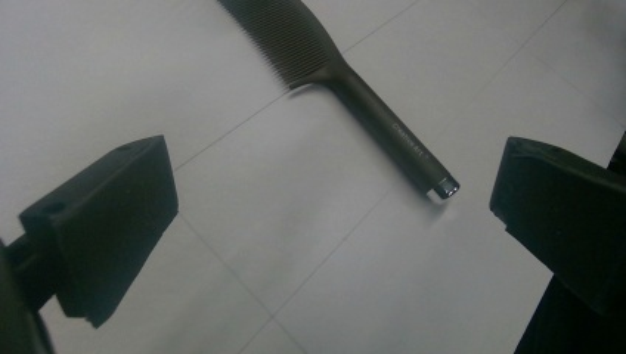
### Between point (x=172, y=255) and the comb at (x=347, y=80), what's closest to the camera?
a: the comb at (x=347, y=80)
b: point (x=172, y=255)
b

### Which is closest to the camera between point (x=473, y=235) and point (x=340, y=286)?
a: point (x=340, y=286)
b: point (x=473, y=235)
a

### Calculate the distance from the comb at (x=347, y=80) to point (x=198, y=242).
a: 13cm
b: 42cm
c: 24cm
a

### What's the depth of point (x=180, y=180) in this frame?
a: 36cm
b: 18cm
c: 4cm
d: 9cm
b

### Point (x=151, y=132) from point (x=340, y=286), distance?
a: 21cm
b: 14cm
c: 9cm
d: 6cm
b

